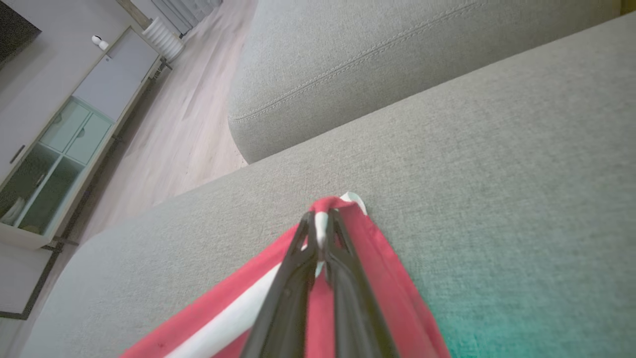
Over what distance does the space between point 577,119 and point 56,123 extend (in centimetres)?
249.3

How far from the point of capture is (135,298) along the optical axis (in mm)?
222

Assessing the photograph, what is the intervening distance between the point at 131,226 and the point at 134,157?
191.2 centimetres

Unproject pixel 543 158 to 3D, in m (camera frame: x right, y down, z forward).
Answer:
(0.101, -0.018, 0.106)

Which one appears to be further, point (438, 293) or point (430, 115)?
point (430, 115)

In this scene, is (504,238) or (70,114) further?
(70,114)

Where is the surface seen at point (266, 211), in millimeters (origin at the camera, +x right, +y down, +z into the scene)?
(-40, 9, 189)

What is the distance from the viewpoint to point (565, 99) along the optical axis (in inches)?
4.56

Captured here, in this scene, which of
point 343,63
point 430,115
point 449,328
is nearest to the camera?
point 449,328

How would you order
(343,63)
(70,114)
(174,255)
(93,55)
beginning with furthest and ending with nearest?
(93,55) → (70,114) → (343,63) → (174,255)

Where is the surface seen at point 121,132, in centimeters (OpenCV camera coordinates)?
(-196.7, -66.4, 239.0)

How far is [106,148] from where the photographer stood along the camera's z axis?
1894mm

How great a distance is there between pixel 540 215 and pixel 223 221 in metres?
0.209

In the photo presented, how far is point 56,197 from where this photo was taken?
1.554 metres

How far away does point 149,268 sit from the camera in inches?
9.31

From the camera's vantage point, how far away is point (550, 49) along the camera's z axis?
13.9 centimetres

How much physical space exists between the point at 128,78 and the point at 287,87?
258.9cm

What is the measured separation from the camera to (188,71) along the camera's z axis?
7.121ft

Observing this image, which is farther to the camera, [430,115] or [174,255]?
[174,255]

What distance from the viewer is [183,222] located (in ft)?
0.851

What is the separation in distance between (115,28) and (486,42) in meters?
3.565

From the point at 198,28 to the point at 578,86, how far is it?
389.5 centimetres

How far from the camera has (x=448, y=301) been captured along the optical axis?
98mm
